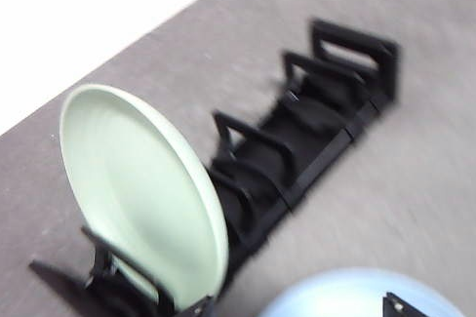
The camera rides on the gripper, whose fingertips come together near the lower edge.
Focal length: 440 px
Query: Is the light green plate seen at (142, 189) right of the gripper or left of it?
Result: left
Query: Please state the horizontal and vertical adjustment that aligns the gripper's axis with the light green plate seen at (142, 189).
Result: left 13.8 cm, down 4.0 cm
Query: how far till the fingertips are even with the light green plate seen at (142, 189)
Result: 26.1 cm
